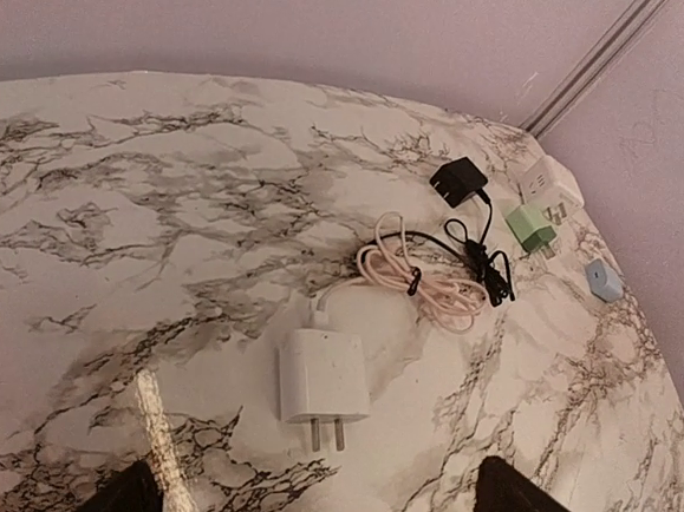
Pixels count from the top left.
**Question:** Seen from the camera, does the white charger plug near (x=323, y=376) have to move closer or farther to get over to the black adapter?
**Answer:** Farther.

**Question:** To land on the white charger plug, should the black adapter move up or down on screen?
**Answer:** Down.

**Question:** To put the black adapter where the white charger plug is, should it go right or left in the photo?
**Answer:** Left.

